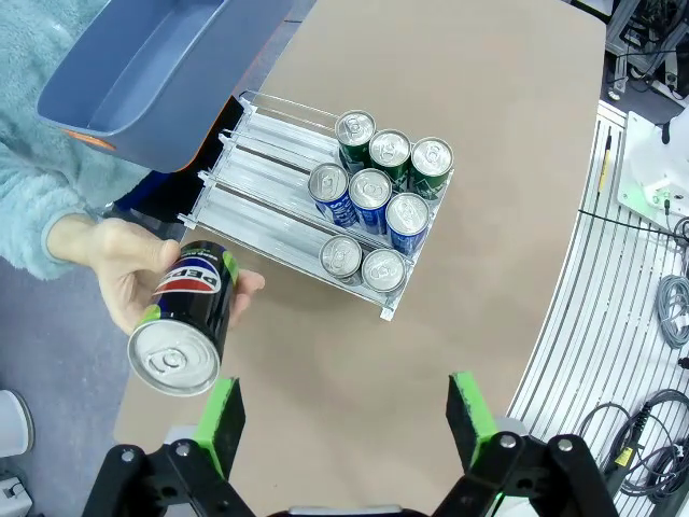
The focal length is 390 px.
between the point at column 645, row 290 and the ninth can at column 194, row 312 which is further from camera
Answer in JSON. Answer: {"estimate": "point at column 645, row 290"}
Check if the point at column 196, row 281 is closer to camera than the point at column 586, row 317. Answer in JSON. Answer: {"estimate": true}
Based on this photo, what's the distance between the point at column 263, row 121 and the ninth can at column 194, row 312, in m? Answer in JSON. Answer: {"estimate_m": 0.527}
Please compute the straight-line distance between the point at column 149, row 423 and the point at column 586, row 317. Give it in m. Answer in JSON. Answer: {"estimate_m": 0.840}
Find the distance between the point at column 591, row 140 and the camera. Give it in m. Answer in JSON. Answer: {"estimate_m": 0.563}
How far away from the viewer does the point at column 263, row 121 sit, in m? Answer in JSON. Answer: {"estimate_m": 0.638}
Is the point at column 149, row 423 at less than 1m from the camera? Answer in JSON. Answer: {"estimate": true}
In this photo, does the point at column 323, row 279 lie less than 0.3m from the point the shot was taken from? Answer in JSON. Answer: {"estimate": false}
